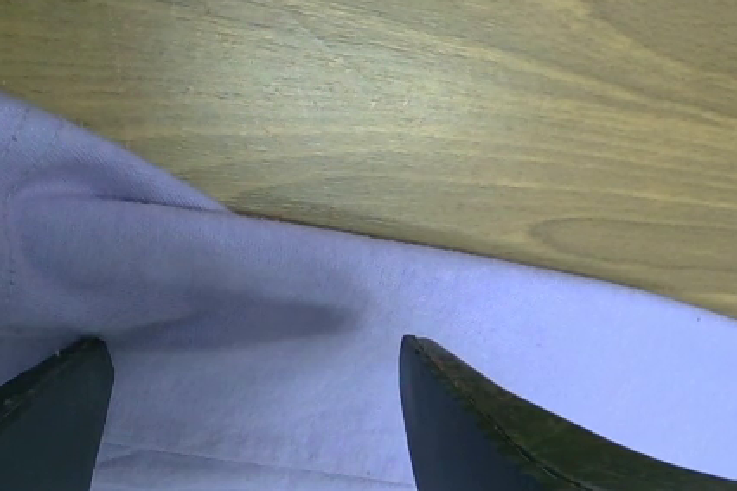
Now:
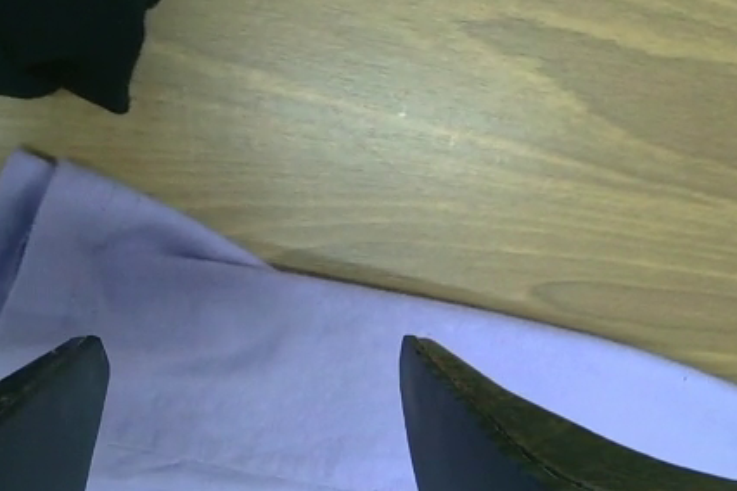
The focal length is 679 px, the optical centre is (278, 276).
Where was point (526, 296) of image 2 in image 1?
[525, 237]
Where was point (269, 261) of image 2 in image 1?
[226, 204]
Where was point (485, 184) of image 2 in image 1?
[476, 103]
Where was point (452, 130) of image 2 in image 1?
[437, 37]
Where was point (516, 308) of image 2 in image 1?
[513, 251]
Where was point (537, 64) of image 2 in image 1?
out of view
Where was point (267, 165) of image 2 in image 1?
[215, 82]
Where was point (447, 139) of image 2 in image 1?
[431, 48]
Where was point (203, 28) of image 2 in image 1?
out of view
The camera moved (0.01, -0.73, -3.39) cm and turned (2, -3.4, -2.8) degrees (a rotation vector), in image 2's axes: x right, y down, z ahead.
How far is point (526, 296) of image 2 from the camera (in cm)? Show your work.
Match in image 1: (525, 237)
Lens distortion: small
With the camera's turn undone = (525, 237) rotated by (-2, 3.4, 2.8) degrees = (572, 273)
Parallax in x = 572 - 526 = 46 px
Pixels from centre = 572 - 278 = 294 px
Depth = (focal length × move right - pixels from centre × move ahead) / parallax = (679 × 0.01 - 294 × (-3.39)) / 46 = (6.79 - (-996.66)) / 46 = 1003.45 / 46 = 21.8 cm
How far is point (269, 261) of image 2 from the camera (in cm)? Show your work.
Match in image 1: (226, 204)
Lens distortion: small
With the camera's turn undone = (226, 204) rotated by (-2, 3.4, 2.8) degrees = (269, 227)
Parallax in y = 227 - 261 = -34 px
Pixels from centre = 227 - 276 = -49 px
Depth = (focal length × move down - pixels from centre × move ahead) / parallax = (679 × (-0.73) - (-49) × (-3.39)) / (-34) = (-495.67 - 166.11) / (-34) = -661.78 / (-34) = 19.5 cm
